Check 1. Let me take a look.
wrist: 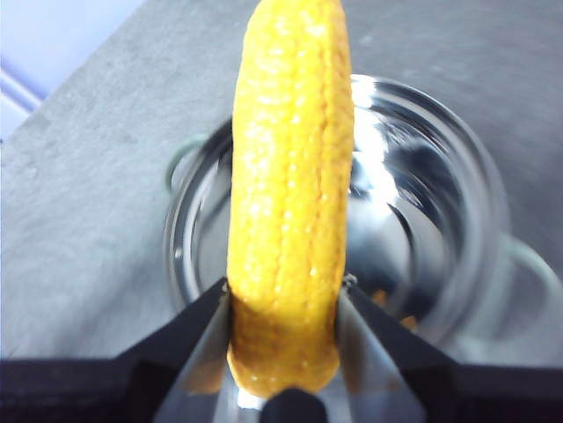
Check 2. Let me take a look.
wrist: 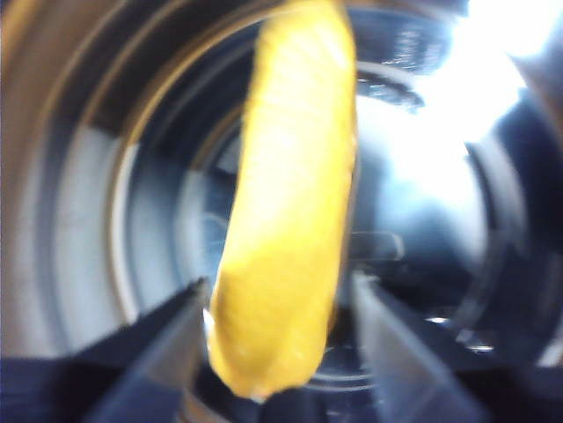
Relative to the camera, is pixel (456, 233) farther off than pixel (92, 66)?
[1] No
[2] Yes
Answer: 2
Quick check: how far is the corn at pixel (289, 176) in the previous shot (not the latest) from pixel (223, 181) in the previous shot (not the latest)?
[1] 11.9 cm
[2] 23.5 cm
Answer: 2
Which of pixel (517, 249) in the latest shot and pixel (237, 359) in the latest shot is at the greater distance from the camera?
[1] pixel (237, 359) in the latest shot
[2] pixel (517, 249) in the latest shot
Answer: 2
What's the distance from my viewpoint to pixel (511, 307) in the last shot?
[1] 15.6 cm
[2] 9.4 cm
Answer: 1
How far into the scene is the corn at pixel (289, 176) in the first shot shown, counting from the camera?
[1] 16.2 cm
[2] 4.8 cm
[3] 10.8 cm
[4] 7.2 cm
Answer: 3
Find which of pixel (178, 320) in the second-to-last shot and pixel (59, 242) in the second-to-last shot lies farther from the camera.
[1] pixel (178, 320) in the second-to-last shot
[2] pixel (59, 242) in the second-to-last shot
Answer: 2
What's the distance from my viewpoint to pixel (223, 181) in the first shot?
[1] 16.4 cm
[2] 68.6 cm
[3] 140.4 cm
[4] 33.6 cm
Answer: 4
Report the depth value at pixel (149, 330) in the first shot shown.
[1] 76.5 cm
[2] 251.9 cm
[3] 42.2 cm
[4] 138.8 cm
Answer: 3
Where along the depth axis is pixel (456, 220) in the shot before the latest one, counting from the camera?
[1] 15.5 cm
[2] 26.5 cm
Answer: 2
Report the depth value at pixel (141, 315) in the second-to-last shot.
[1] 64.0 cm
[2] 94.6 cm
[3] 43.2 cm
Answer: 3
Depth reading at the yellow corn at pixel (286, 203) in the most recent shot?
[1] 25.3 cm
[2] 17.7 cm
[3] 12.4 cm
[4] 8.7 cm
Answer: 3
